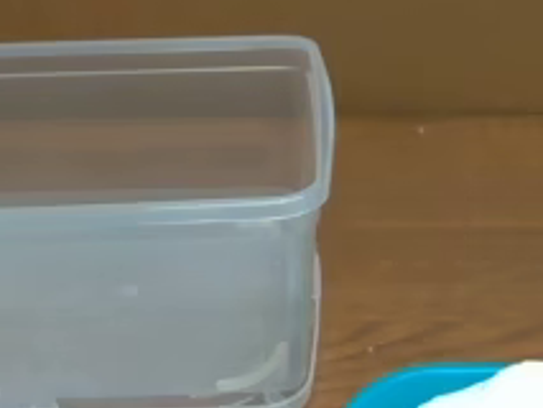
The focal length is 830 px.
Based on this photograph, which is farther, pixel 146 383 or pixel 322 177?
pixel 146 383

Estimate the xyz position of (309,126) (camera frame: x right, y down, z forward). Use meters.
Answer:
(0.018, -0.036, 0.390)

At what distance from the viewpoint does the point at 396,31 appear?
58.6cm

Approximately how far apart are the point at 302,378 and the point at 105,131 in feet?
0.62

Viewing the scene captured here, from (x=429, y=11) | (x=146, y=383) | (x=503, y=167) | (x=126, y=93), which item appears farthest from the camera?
(x=429, y=11)

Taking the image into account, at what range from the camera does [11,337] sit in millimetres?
326

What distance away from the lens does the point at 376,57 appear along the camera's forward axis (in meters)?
0.60

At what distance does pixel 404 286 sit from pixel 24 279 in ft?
0.64

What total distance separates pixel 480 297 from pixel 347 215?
0.10 metres

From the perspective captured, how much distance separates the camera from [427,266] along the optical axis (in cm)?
43.6

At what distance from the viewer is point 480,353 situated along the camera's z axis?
0.37 meters

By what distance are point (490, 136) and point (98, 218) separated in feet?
1.17

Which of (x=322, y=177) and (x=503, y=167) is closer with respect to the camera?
(x=322, y=177)

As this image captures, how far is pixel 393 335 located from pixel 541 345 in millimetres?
68

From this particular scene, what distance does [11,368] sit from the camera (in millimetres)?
334

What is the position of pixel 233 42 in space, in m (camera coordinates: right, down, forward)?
(-0.019, -0.084, 0.437)

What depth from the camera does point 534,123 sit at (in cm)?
58.9

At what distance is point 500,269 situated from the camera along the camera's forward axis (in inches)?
16.91

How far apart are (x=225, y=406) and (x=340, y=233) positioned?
155 mm

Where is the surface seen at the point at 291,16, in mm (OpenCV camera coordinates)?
(15, -131, 588)

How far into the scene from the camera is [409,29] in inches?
22.97

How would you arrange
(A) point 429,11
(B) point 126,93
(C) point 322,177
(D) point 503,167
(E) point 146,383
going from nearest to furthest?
(C) point 322,177 < (E) point 146,383 < (B) point 126,93 < (D) point 503,167 < (A) point 429,11
